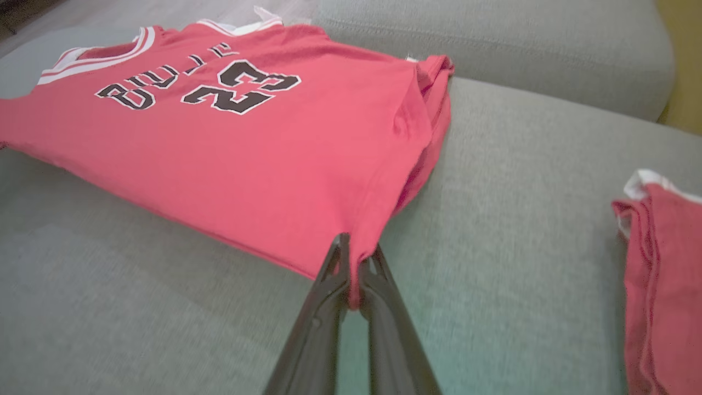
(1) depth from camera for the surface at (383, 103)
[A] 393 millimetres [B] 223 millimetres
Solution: [B]
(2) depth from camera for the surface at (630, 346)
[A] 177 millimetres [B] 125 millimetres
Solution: [B]
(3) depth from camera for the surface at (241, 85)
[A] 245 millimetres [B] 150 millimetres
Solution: [A]
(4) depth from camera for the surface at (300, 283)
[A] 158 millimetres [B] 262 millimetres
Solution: [A]
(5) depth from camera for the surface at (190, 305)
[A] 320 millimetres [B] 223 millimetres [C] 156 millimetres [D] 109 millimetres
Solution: [C]
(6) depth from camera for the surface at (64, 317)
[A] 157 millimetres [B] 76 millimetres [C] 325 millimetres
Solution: [A]
